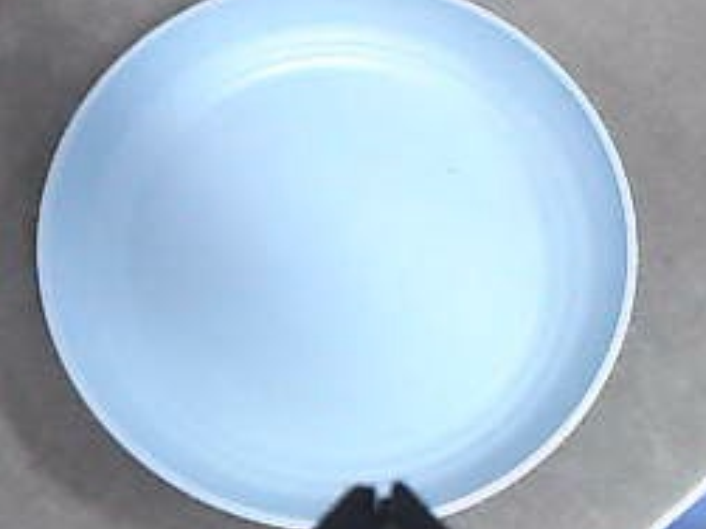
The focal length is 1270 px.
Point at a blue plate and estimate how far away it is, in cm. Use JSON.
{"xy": [341, 246], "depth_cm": 44.4}
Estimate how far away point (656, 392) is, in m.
0.437
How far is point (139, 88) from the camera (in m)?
0.449
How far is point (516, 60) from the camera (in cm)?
45.6
